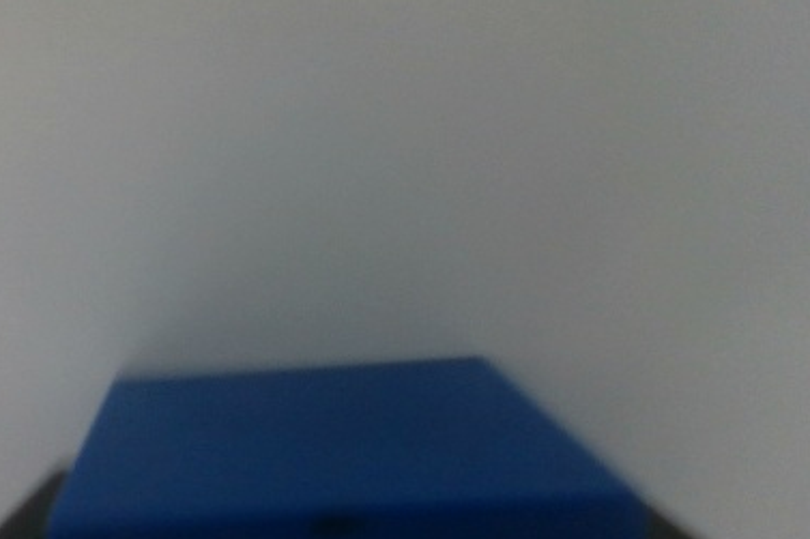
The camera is 137 mm above the work surface.
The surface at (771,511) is 0 mm above the work surface.
